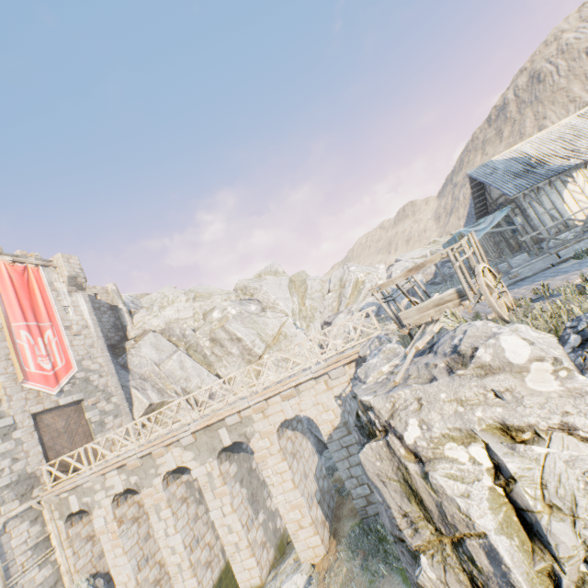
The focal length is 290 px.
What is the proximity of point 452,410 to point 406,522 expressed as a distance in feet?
5.29

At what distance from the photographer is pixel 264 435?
484 inches

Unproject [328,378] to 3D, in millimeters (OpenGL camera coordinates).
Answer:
(1393, -3398, -11883)

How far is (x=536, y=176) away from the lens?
53.9ft

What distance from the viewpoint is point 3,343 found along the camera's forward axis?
16219 millimetres

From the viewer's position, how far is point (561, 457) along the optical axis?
2.29m

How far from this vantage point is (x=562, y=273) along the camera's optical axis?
7.56 meters

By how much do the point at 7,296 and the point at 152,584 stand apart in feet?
56.9

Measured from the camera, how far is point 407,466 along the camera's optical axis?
10.7 feet

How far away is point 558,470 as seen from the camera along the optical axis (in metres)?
2.28

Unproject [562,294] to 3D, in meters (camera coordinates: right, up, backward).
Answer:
(4.66, -0.01, -5.09)

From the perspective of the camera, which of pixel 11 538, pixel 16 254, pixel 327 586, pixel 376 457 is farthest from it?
pixel 16 254

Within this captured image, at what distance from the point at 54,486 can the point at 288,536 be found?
11960mm

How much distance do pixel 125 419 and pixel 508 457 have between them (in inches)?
948

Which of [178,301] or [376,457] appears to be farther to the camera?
[178,301]

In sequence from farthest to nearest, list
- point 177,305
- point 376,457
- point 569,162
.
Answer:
point 177,305 > point 569,162 > point 376,457

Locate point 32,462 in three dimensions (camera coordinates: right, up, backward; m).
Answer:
(-13.27, -8.56, -14.93)

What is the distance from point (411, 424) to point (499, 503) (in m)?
0.94

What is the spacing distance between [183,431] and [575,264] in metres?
15.1

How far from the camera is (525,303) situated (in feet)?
19.1

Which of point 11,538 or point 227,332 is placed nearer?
point 11,538

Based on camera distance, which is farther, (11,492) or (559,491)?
(11,492)

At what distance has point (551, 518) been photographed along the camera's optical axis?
2.21 meters
